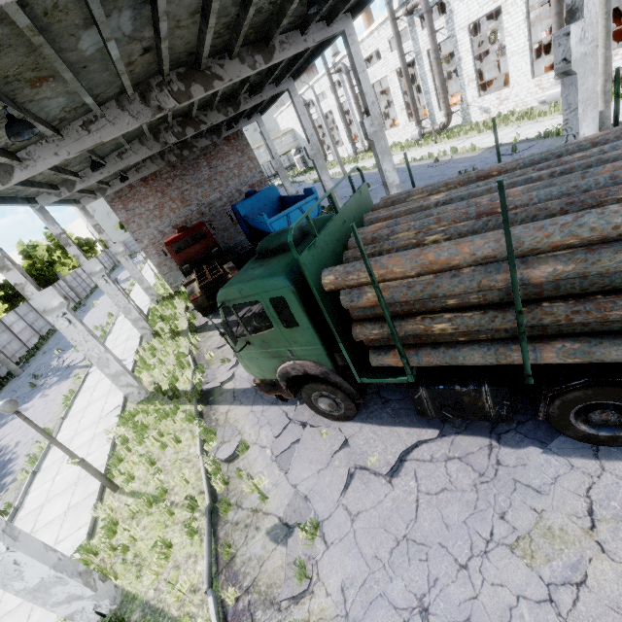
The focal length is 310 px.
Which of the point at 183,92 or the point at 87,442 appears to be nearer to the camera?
the point at 183,92

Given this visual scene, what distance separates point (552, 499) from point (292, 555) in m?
3.90

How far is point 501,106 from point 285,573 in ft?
109

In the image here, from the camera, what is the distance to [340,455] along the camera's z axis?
6.14m

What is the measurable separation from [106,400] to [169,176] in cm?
1570

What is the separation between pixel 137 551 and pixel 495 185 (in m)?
9.07

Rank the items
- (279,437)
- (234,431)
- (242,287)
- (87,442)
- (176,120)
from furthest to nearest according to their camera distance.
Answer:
1. (176,120)
2. (87,442)
3. (234,431)
4. (279,437)
5. (242,287)

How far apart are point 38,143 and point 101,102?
79.9 inches

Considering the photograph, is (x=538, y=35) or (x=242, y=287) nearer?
(x=242, y=287)

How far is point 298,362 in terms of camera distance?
5875 mm

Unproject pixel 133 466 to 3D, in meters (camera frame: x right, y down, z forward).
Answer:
(-4.89, 4.28, 8.58)

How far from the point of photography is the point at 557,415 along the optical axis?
14.5 feet

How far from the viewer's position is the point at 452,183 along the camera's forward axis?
5.13m

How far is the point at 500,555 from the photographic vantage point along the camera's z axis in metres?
3.97

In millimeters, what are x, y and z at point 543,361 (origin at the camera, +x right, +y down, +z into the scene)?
(2785, 599, 3721)

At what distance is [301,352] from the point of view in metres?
5.71

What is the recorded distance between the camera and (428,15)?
82.1 ft

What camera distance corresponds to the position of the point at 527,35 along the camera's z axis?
21.3 metres

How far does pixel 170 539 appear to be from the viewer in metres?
6.05

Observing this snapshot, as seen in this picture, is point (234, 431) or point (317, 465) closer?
point (317, 465)

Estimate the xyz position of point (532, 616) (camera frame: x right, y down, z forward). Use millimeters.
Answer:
(2458, 3398, 3457)

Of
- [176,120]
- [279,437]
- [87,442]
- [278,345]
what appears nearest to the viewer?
[278,345]

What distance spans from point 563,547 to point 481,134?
1043 inches
